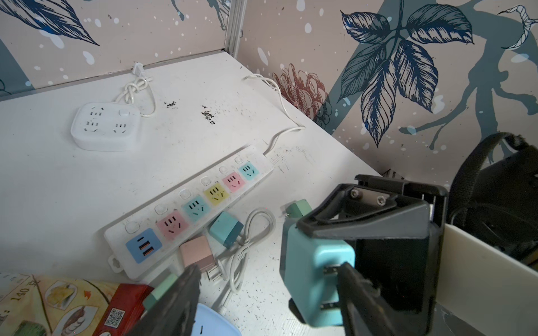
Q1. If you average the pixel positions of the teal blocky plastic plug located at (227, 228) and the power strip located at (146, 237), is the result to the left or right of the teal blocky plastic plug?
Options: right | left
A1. left

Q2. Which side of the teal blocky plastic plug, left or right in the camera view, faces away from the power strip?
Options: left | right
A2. right

